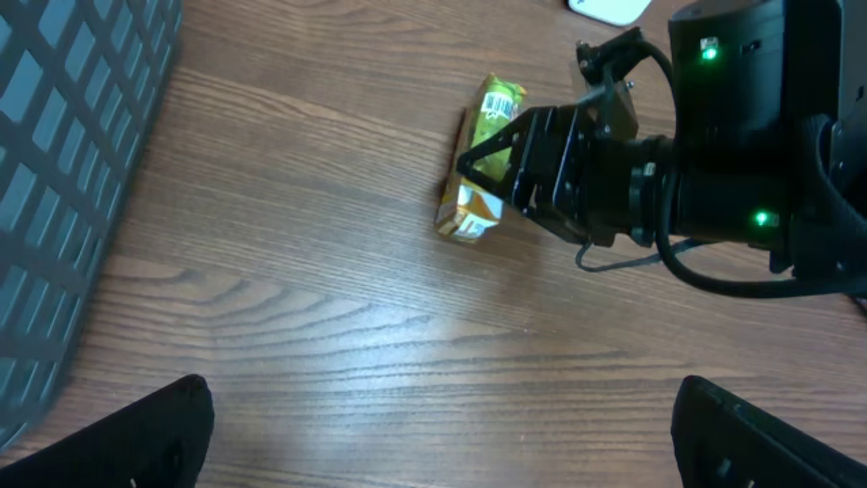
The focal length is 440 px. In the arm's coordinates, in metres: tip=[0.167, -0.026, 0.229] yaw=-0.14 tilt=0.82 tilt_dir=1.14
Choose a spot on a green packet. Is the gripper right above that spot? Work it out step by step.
Green packet: at (501, 95)
Spot straight below the gripper: (335, 392)
Gap right in the image ≈ 0.117 m
Gap up in the image ≈ 0.243 m
Image right, in the arm's axes = (cos(yaw), sin(yaw)) = (cos(-0.14), sin(-0.14)) = (0.990, -0.140)
Image up, in the arm's axes = (-sin(yaw), cos(yaw)) = (0.140, 0.990)
Move = gap right · image right + gap up · image up = 0.117 · (0.990, -0.140) + 0.243 · (0.140, 0.990) = (0.150, 0.224) m
New position = tip + move = (0.167, -0.026) + (0.150, 0.224) = (0.317, 0.198) m
Length of the move = √(0.150² + 0.224²) = 0.270 m
Lined up (within 0.02 m)? 0.270 ≥ 0.02, so no
